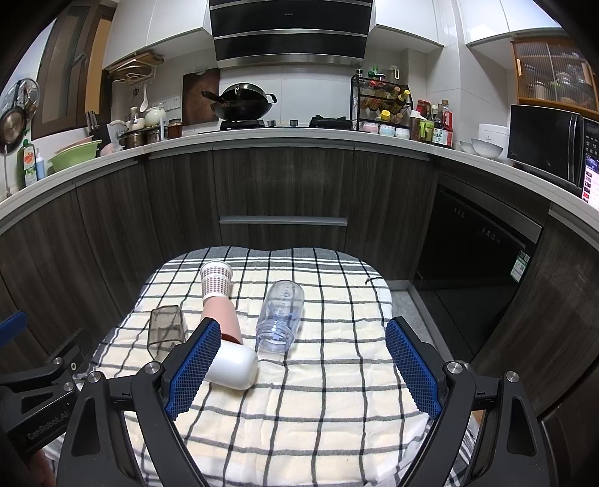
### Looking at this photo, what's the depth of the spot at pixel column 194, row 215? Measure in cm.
100.9 centimeters.

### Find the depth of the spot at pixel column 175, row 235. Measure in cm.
105.7 centimeters.

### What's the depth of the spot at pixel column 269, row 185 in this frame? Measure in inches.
37.4 inches.

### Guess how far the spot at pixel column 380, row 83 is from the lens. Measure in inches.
38.3 inches.

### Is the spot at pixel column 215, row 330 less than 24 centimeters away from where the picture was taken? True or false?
True.

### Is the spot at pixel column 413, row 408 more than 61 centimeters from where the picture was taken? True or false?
False.

